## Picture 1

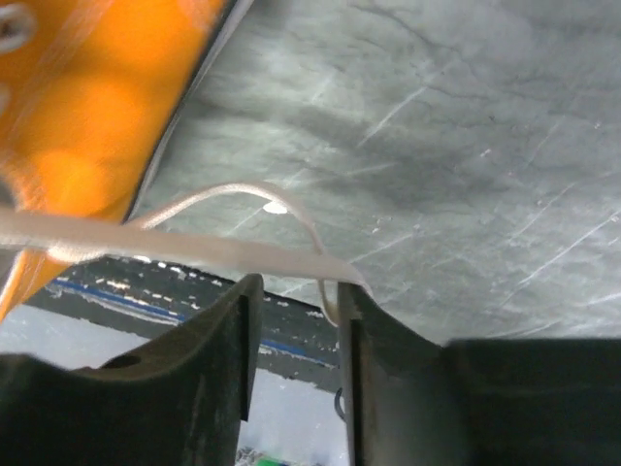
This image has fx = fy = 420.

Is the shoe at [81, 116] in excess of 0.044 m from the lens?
Yes.

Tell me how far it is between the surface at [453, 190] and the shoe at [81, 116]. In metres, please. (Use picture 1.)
Approximately 0.120 m.

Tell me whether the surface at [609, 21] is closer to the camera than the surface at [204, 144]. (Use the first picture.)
Yes.

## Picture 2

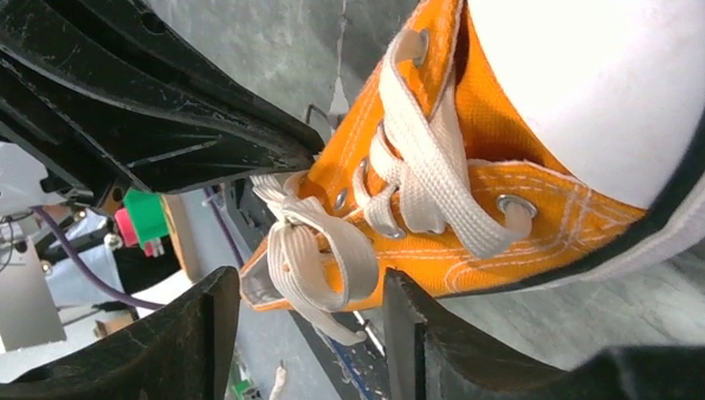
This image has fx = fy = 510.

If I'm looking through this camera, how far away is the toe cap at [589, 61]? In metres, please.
Approximately 0.093 m.

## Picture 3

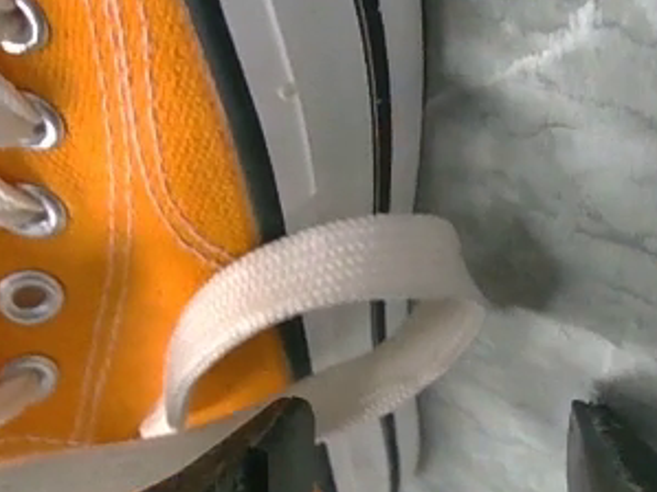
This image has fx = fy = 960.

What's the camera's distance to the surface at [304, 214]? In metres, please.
Approximately 0.129 m.

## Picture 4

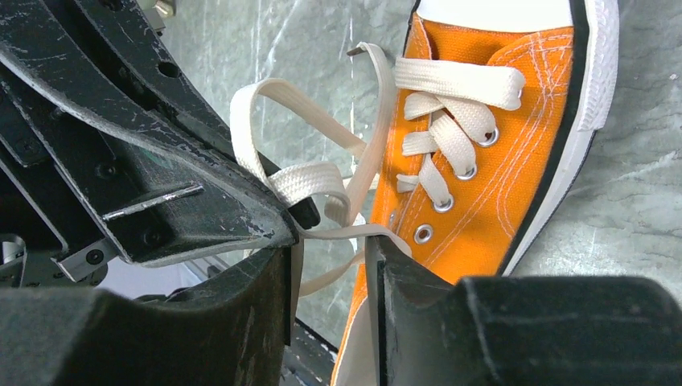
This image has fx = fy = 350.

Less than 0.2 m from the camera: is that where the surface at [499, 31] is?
Yes.

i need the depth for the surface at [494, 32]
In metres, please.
Approximately 0.127 m.

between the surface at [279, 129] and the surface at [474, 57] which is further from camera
The surface at [279, 129].

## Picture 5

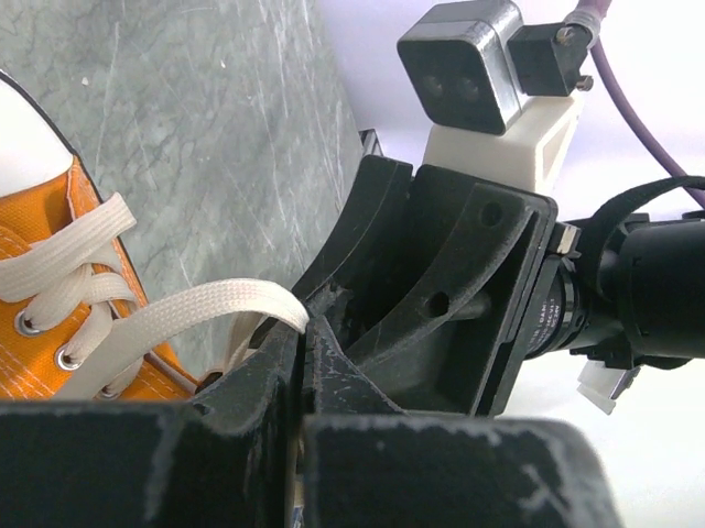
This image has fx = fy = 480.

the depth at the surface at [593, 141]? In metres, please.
Approximately 0.648 m.

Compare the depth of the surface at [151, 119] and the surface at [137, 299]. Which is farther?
The surface at [151, 119].

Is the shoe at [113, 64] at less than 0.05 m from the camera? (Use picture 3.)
No.

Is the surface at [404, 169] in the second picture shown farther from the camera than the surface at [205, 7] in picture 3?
Yes.

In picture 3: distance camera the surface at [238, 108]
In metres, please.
Approximately 0.114 m.

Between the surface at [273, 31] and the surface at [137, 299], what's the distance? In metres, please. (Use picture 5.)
Approximately 0.336 m.

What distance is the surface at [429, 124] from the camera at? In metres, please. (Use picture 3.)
Approximately 0.137 m.

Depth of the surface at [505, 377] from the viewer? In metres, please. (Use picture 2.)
Approximately 0.067 m.

